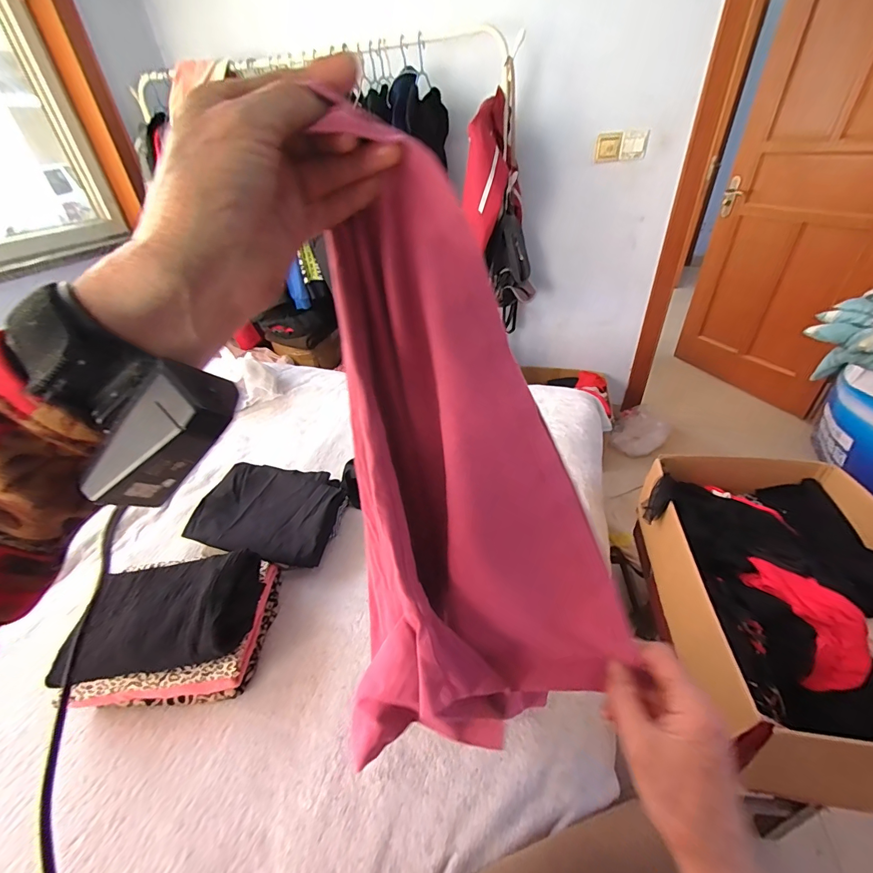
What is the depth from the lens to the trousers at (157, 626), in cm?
59.5
